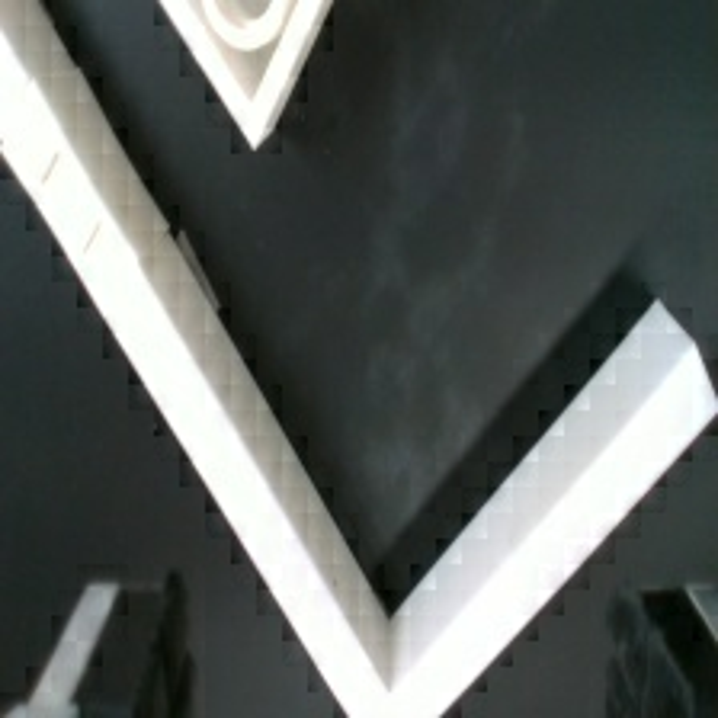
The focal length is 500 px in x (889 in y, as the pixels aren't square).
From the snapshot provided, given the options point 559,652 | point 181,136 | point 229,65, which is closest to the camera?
point 229,65

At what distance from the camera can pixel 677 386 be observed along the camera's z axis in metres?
0.20

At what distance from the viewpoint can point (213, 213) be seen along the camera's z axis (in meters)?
0.22

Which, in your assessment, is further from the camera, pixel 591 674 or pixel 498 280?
pixel 591 674

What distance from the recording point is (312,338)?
22.6 cm

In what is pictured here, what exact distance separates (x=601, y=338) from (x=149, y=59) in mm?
201

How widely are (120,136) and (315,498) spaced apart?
122 mm

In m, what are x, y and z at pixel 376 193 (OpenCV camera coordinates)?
(0.005, -0.038, 0.212)

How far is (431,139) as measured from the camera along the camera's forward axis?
0.679 feet

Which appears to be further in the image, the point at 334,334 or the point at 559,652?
the point at 559,652

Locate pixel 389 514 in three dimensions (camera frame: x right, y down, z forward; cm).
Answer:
(1.2, 4.4, 24.3)

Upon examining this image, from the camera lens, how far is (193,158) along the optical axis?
0.697ft

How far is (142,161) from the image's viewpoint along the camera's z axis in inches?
8.43

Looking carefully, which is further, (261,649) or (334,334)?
(261,649)

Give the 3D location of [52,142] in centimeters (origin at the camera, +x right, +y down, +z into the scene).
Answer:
(-11.5, -4.4, 18.8)

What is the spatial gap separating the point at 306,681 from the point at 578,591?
141mm

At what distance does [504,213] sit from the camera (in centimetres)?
21.2

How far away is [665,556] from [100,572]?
0.913 ft

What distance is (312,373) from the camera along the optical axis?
0.753ft

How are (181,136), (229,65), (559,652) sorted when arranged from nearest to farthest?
(229,65)
(181,136)
(559,652)

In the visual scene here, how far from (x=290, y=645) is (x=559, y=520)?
0.454 ft

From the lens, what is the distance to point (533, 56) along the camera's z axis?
200 millimetres

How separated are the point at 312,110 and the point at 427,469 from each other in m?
0.10
